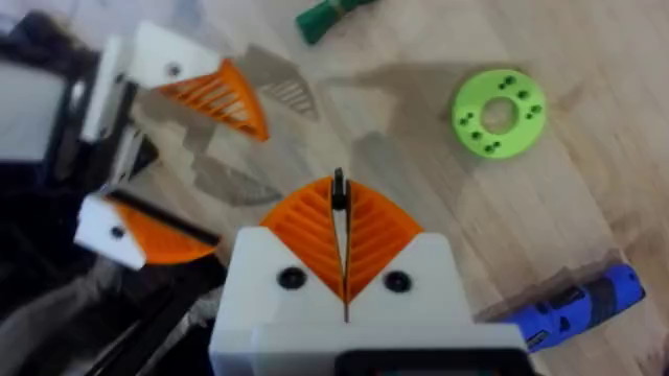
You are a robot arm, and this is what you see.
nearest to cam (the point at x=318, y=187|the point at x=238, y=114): the point at x=318, y=187
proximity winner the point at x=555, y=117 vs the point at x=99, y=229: the point at x=99, y=229
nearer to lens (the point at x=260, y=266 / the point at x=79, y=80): the point at x=260, y=266
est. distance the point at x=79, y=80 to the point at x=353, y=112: 250 millimeters
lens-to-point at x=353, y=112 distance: 413 millimeters
